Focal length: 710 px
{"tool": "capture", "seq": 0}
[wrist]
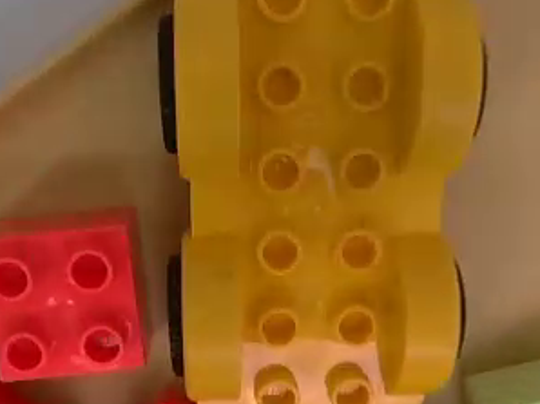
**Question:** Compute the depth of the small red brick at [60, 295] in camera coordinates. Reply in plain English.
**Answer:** 151 mm.

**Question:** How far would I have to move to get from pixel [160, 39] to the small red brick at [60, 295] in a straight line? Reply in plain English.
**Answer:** Somewhere around 58 mm.

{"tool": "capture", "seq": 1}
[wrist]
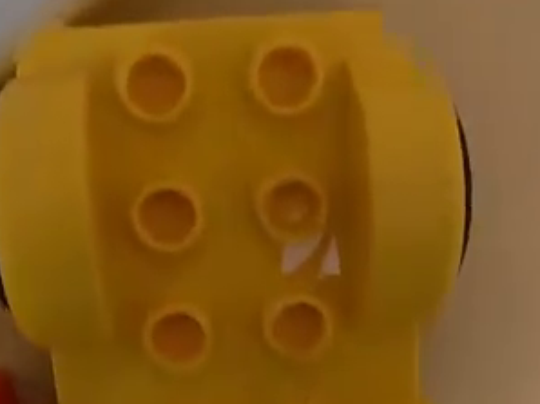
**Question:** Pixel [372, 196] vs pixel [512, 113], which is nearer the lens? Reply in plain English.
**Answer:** Pixel [372, 196] is in front.

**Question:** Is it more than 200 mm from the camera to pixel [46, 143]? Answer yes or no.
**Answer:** No

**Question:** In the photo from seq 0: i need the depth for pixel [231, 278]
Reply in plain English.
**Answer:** About 143 mm.

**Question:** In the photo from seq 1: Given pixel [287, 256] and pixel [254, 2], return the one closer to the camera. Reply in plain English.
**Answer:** pixel [287, 256]

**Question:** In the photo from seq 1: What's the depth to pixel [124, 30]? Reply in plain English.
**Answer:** Around 92 mm.

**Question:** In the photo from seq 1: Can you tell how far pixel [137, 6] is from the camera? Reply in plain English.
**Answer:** That's 111 mm.

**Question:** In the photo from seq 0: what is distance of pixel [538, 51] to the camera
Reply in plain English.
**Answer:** I'd estimate 171 mm.

